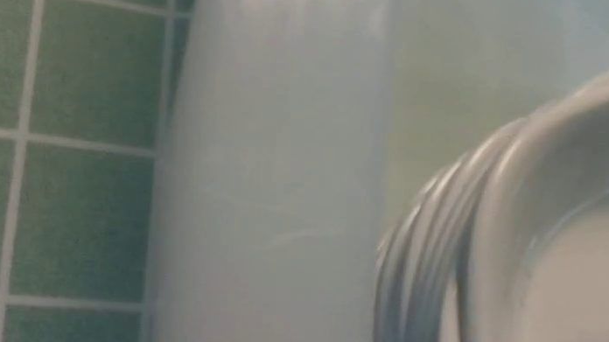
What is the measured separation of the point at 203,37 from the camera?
11.5 cm

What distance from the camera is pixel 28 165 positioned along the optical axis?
24.1 centimetres

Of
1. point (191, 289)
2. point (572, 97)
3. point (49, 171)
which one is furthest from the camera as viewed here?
point (49, 171)

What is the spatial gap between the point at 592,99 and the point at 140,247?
0.140 meters

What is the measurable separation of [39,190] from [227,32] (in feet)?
0.474

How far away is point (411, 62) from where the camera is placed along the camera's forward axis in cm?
28.2

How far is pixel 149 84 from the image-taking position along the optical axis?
0.850ft

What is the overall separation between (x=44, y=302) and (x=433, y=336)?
12.3cm

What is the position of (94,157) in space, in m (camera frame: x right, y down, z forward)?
(-0.063, -0.004, 0.248)

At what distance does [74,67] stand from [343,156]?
0.161 meters

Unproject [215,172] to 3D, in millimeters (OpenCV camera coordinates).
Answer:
(-12, 0, 110)

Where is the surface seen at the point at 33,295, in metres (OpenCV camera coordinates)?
(-0.076, 0.035, 0.232)

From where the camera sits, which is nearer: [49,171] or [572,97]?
[572,97]

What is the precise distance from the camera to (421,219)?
0.187 m

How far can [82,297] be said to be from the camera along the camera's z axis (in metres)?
0.235

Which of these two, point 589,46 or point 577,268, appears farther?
point 589,46

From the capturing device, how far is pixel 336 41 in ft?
0.384

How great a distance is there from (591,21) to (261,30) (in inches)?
9.60

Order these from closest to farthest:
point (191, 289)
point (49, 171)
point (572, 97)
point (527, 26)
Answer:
1. point (191, 289)
2. point (572, 97)
3. point (49, 171)
4. point (527, 26)

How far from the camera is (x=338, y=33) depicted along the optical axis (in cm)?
11.7

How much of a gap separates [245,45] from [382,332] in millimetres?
95

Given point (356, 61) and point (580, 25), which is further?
point (580, 25)

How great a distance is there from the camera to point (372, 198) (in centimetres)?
11.6
